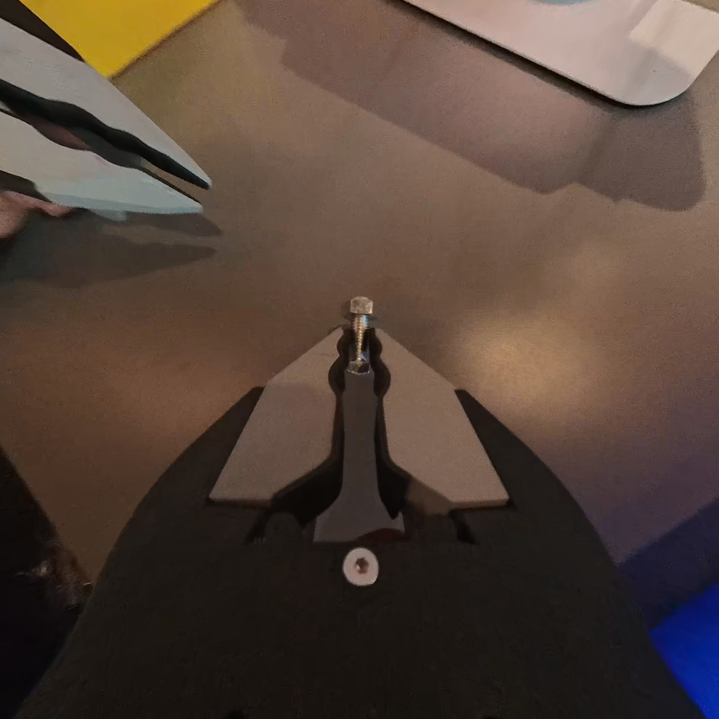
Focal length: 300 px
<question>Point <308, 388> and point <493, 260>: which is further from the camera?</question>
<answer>point <493, 260></answer>
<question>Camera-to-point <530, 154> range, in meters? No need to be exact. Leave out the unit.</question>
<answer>0.19</answer>
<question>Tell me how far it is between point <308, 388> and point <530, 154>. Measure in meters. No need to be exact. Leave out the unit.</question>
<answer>0.20</answer>
